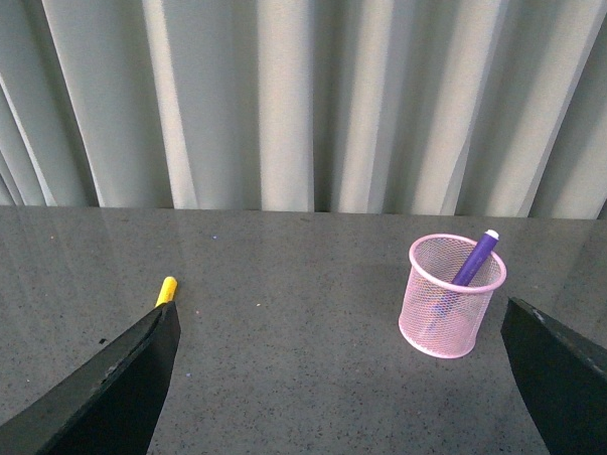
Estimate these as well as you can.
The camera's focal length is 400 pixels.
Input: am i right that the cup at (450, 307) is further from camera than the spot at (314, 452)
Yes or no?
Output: yes
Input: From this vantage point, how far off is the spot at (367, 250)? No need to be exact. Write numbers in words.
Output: five hundred seventy-seven millimetres
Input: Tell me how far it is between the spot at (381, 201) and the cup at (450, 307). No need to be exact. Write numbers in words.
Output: three hundred thirty millimetres
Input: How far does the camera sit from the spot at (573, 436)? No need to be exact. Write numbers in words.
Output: seventy-eight millimetres
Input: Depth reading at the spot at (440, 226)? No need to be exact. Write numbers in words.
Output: six hundred forty-six millimetres
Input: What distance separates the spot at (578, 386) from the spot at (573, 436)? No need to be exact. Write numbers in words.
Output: eleven millimetres
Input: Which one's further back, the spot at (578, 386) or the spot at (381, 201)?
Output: the spot at (381, 201)
